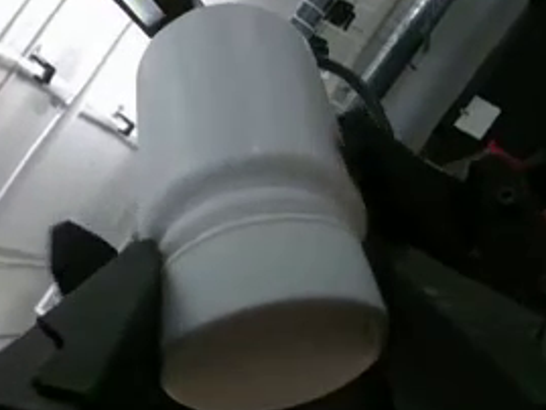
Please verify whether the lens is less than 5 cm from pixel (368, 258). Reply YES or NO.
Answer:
NO
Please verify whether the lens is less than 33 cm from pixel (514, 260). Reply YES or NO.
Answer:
YES
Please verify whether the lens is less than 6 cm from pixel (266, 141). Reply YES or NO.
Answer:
NO
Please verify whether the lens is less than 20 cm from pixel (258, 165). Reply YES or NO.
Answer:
YES
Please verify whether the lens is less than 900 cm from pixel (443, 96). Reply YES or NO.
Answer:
YES
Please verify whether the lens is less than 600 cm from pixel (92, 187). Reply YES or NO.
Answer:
YES
